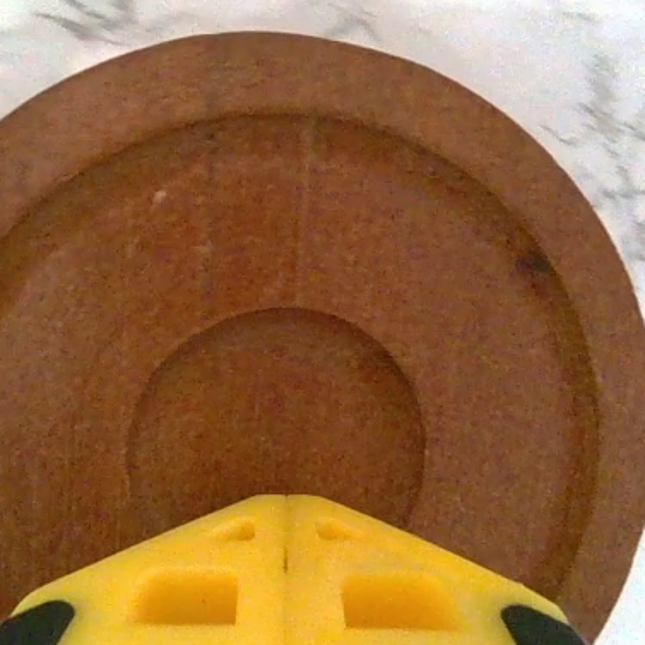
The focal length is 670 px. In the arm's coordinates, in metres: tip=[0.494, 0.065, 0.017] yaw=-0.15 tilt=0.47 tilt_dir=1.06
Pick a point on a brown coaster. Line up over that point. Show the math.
Brown coaster: at (250, 260)
Going straight down, the gripper lands at: (281, 522)
Error right in the picture ≈ -0.006 m
Error up in the picture ≈ 0.039 m
Picture right, in the arm's axes = (cos(yaw), sin(yaw)) = (cos(-0.15), sin(-0.15)) = (0.989, -0.149)
Picture up, in the arm's axes = (-sin(yaw), cos(yaw)) = (0.149, 0.989)
Move = error right × picture right + error up × picture up = -0.006 × (0.989, -0.149) + 0.039 × (0.149, 0.989) = (0.000, 0.039) m
Target = tip + move = (0.494, 0.065) + (0.000, 0.039) = (0.494, 0.104) m
Distance to move = √(0.000² + 0.039²) = 0.039 m
Lined up before moving (within 0.02 m)? 0.039 ≥ 0.02, so no
